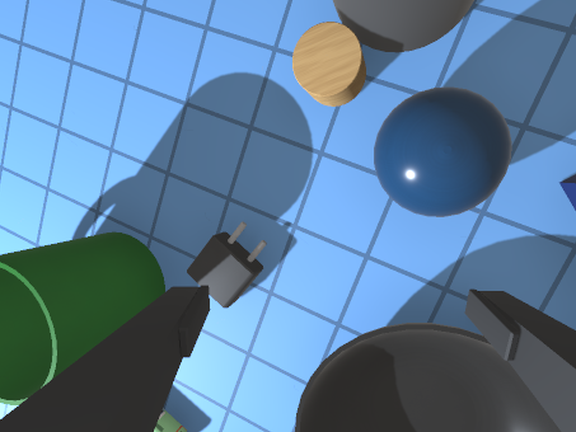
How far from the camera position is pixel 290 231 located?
241 mm

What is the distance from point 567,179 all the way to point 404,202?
3.85 inches

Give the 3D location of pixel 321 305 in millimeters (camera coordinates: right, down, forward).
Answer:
(24, 63, 241)

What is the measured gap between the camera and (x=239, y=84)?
23.9 centimetres

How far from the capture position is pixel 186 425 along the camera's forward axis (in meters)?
0.288

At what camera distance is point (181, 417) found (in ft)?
0.948

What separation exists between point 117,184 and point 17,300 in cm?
10.6

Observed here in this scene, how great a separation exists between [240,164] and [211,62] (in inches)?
2.89

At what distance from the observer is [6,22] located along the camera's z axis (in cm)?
29.1

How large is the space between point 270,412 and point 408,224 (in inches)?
6.99

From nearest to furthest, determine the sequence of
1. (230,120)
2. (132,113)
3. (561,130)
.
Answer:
(561,130), (230,120), (132,113)

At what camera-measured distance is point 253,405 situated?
26.7 cm

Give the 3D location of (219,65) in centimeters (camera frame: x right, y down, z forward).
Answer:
(-4.7, -10.5, 24.2)

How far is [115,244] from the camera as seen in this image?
0.848 feet

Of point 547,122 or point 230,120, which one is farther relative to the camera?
point 230,120

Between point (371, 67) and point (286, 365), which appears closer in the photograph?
point (371, 67)

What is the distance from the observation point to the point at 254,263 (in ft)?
0.797
